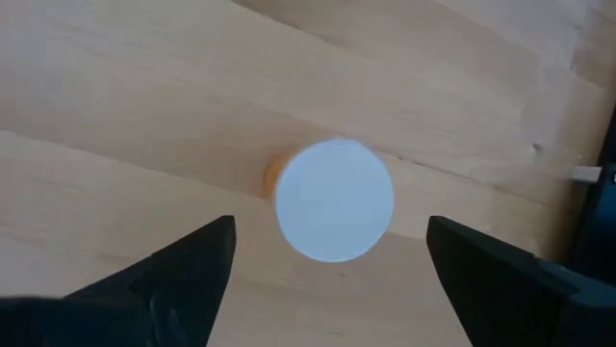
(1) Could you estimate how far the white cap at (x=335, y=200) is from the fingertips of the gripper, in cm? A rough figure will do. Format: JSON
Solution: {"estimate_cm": 1}
